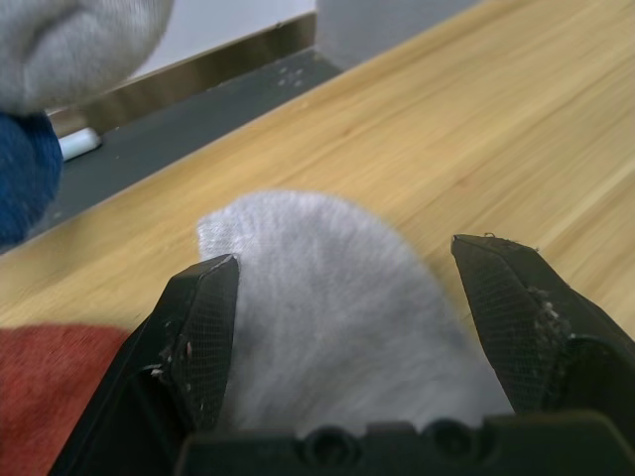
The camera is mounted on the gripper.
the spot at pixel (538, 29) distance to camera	194 millimetres
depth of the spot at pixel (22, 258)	124 millimetres
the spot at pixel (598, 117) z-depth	165 millimetres
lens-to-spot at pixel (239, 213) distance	120 millimetres
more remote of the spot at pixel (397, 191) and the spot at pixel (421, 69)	The spot at pixel (421, 69)
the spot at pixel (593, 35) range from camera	192 millimetres
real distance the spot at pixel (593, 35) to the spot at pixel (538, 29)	26 millimetres
